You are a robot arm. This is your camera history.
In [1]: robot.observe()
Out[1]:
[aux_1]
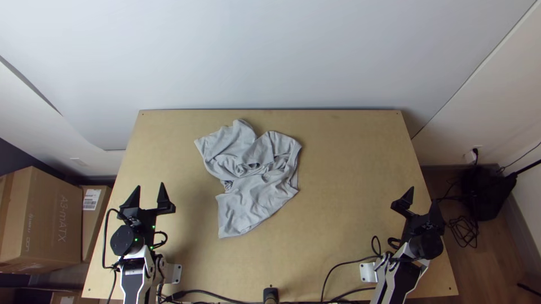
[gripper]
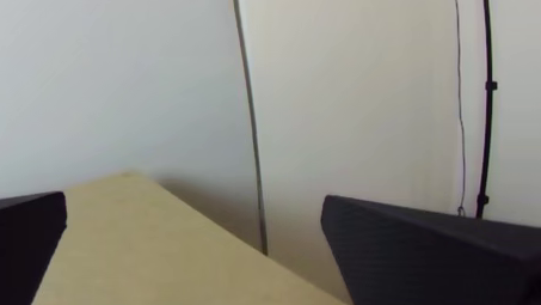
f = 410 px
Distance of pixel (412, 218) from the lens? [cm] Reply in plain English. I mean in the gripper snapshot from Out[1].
About 7.7 cm.
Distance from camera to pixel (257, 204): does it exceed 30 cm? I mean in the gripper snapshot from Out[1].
Yes
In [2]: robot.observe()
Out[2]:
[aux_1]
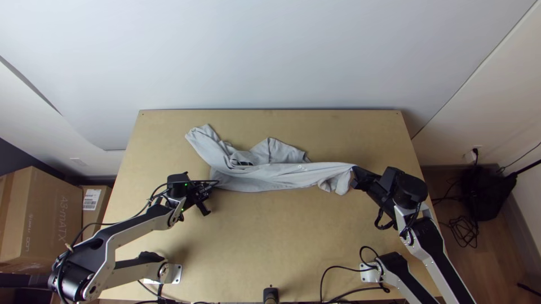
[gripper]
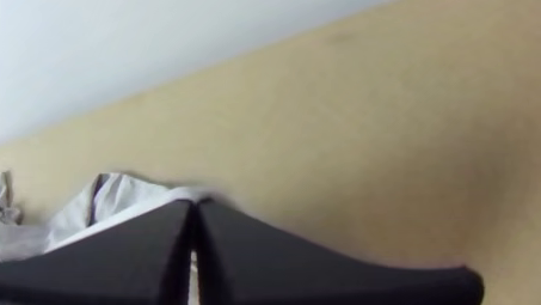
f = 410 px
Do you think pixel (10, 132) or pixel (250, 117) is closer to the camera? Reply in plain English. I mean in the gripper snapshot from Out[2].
The closer one is pixel (250, 117).
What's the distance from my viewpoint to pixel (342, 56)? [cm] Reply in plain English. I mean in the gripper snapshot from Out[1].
Close to 86.1 cm.
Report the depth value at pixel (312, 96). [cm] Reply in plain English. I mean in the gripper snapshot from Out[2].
I'd say 43.1 cm.
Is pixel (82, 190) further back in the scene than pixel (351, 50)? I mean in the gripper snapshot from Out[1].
No
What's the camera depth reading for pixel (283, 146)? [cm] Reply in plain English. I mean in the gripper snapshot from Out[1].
Roughly 83.0 cm from the viewpoint.
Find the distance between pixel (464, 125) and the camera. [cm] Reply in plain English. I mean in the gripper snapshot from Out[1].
Roughly 115.3 cm from the viewpoint.
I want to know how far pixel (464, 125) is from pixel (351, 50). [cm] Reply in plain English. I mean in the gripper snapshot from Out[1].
It comes to 52.1 cm.
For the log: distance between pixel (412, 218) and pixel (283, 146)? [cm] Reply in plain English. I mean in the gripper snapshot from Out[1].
About 75.3 cm, straight-line.
